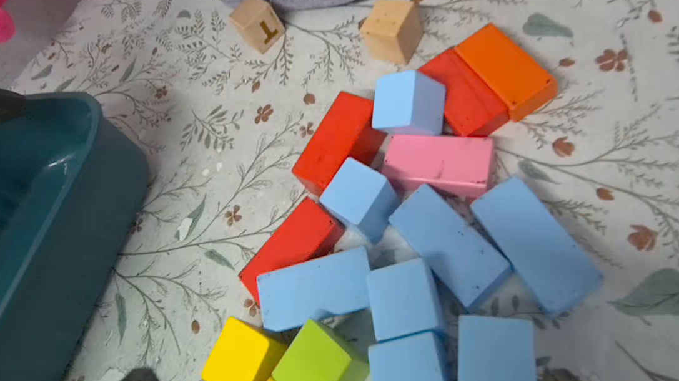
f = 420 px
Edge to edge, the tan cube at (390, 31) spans four centimetres.
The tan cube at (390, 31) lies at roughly twenty-eight centimetres from the camera.
